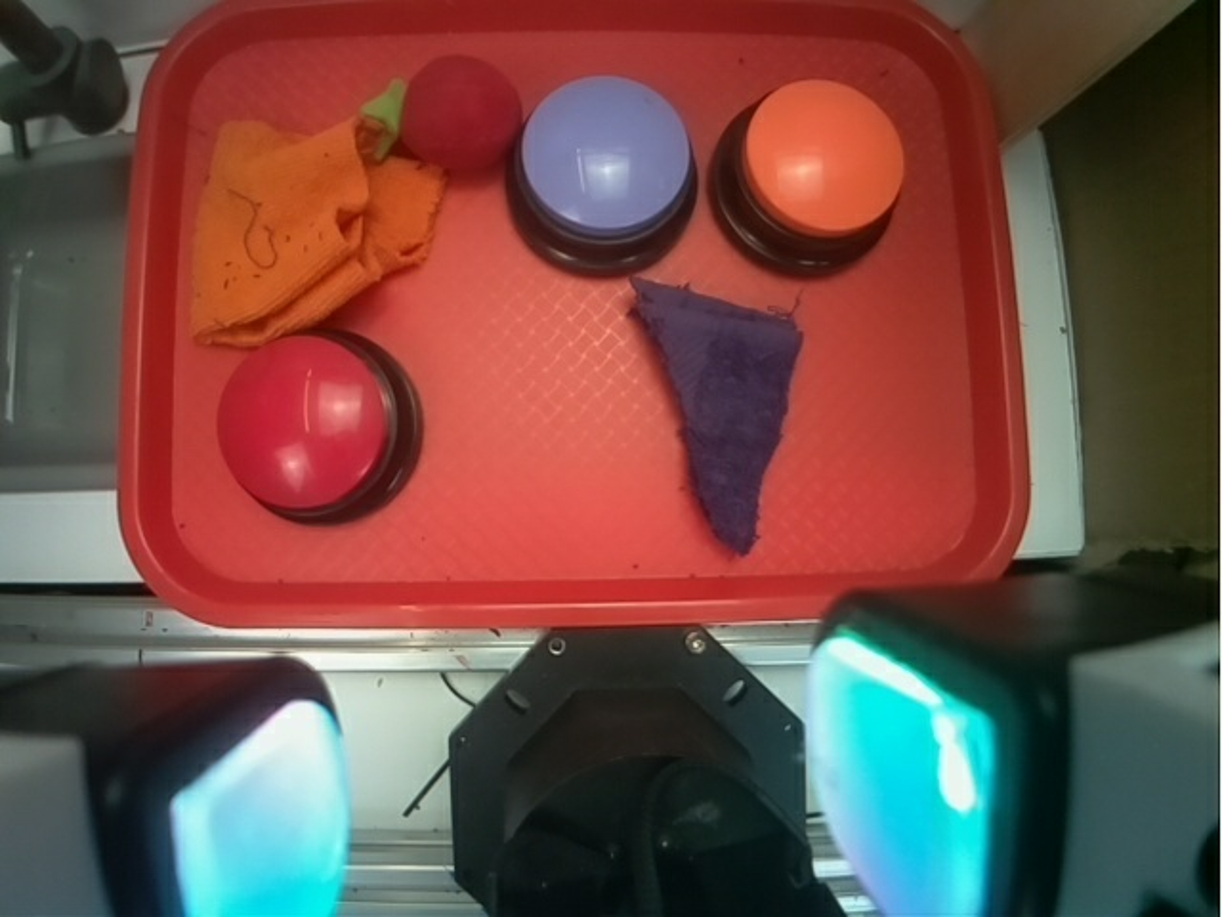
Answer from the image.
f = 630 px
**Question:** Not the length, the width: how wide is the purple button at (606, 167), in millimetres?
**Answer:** 82 millimetres

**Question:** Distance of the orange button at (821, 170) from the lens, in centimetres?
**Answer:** 28 centimetres

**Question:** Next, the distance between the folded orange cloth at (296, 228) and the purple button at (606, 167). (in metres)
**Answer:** 0.15 metres

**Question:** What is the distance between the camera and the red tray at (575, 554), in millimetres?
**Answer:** 305 millimetres

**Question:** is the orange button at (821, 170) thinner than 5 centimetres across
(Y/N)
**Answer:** N

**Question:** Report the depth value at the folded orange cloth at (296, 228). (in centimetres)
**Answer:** 29 centimetres

